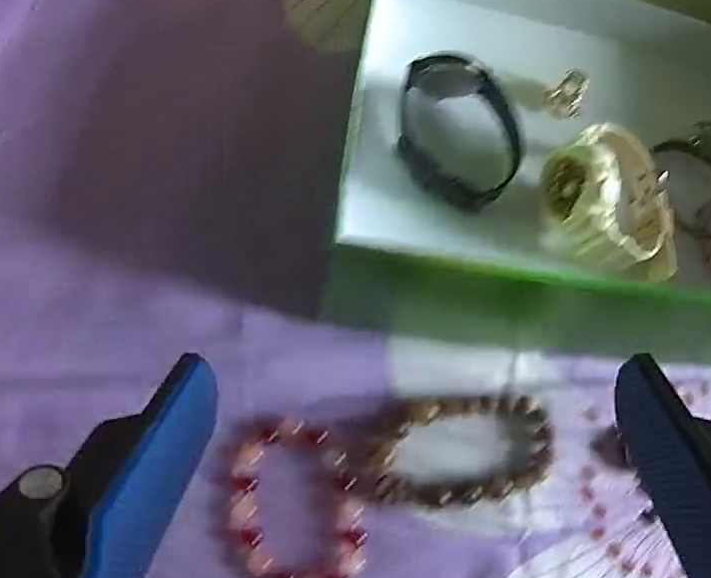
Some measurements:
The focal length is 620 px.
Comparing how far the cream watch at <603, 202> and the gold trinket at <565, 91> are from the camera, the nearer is the cream watch.
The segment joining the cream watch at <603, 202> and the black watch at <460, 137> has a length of 3.2in.
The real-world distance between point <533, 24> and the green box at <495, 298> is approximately 8.3in.
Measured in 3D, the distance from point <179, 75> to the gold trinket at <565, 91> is 7.8in.
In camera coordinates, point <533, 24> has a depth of 12.8in.
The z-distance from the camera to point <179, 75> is 10.9in.
